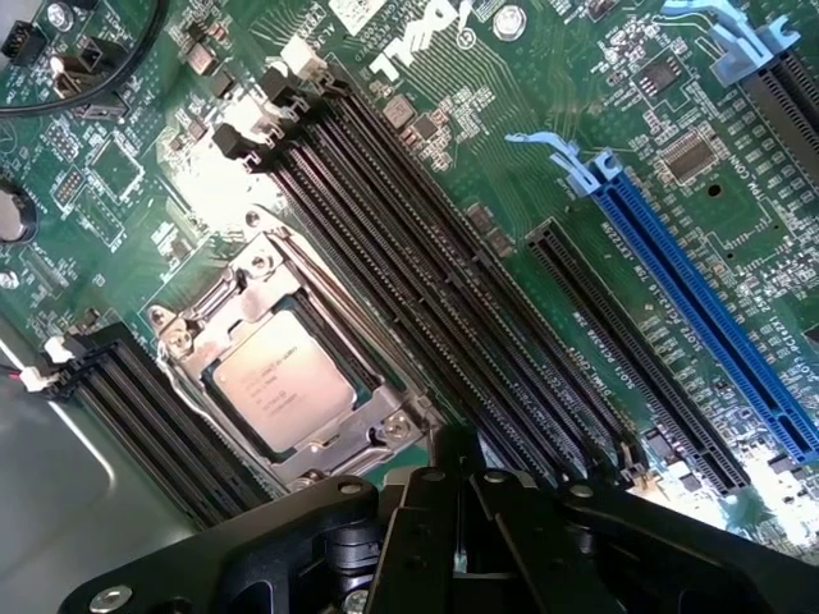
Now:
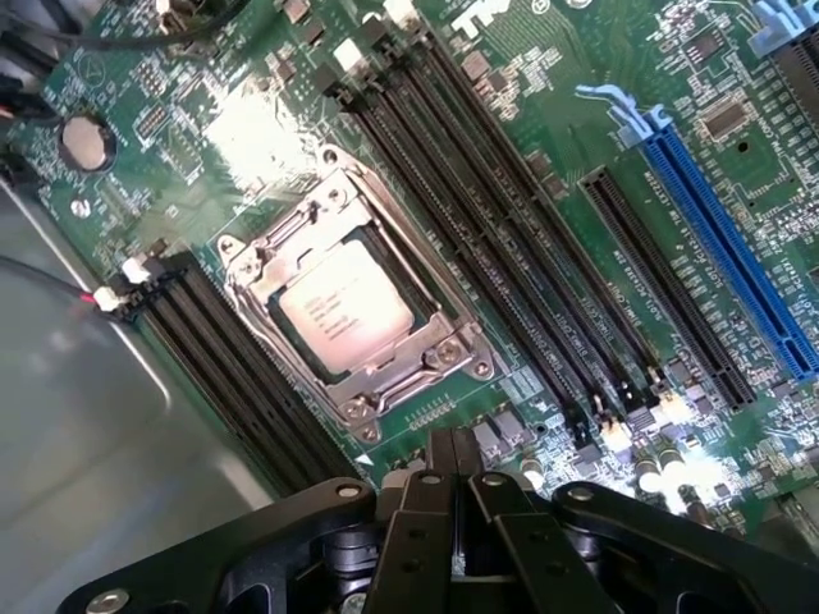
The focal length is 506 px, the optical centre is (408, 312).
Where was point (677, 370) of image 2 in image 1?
[657, 443]
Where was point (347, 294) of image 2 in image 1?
[282, 368]
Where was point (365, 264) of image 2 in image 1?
[298, 335]
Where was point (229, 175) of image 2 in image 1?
[152, 241]
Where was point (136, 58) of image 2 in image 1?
[45, 120]
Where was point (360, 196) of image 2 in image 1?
[286, 261]
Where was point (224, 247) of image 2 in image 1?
[156, 317]
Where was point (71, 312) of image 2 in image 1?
[3, 391]
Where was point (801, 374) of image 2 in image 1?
[801, 455]
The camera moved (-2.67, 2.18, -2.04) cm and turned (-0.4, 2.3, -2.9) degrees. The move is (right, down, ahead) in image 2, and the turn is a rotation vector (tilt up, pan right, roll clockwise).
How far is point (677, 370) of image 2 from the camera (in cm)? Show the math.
In image 1: (657, 443)
Lens distortion: small
Corrected for the turn = (657, 443) rotated by (0.4, -2.3, 2.9) degrees = (625, 449)
Shift in y = 449 - 370 = 79 px
Pixels from centre = 449 - 312 = 137 px
Depth = (focal length * move down - pixels from centre * move ahead) / shift = (506 * 2.18 - 137 * (-2.04)) / 79 = (1103.08 - (-279.48)) / 79 = 1382.56 / 79 = 17.5 cm
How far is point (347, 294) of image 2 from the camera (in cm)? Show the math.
In image 1: (282, 368)
Lens distortion: small
Corrected for the turn = (282, 368) rotated by (0.4, -2.3, 2.9) degrees = (258, 358)
Shift in x = 258 - 347 = -89 px
Pixels from centre = 258 - 408 = -150 px
Depth = (focal length * move right - pixels from centre * move ahead) / shift = (506 * (-2.67) - (-150) * (-2.04)) / (-89) = (-1351.02 - 306) / (-89) = -1657.02 / (-89) = 18.6 cm
